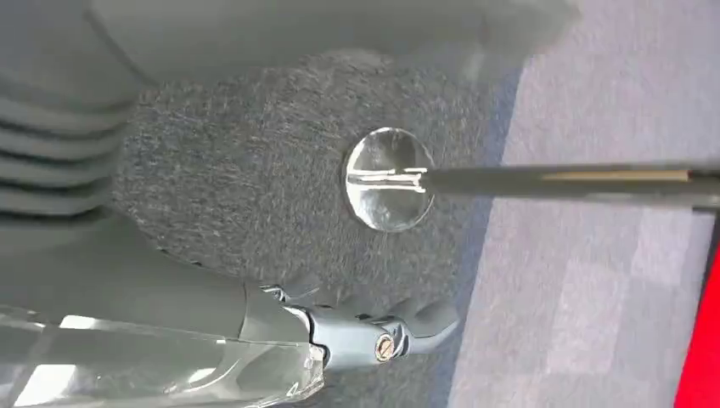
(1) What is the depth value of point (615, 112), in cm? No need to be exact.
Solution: 160 cm.
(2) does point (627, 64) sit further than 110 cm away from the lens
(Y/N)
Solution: Y.
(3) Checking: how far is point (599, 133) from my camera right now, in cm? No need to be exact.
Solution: 155 cm.
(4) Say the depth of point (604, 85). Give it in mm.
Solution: 1564 mm.
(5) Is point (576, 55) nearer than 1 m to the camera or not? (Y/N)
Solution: N.
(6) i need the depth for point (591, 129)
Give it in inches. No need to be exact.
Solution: 60 in.
